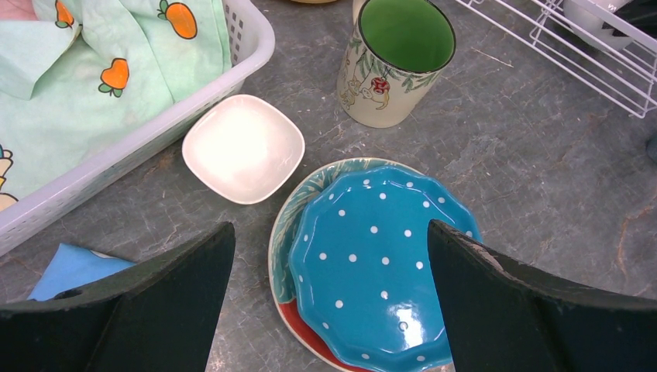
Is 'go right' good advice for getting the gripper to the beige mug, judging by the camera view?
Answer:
yes
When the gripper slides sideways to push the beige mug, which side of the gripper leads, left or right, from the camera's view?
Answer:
right
